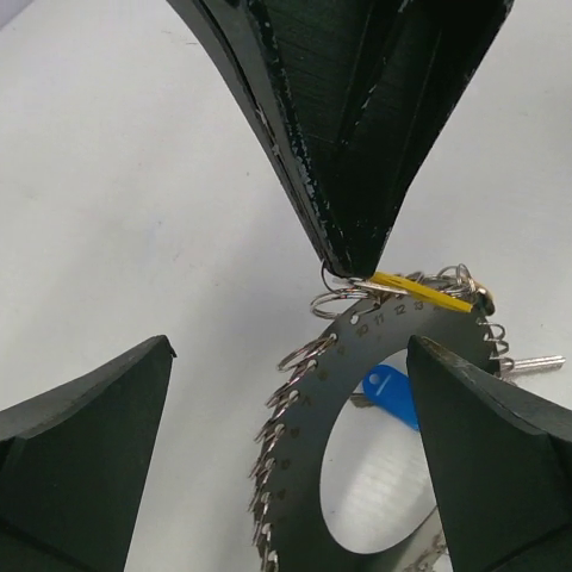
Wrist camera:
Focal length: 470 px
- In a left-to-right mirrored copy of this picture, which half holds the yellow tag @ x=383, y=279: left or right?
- left
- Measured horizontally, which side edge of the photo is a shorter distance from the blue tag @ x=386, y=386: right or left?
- right
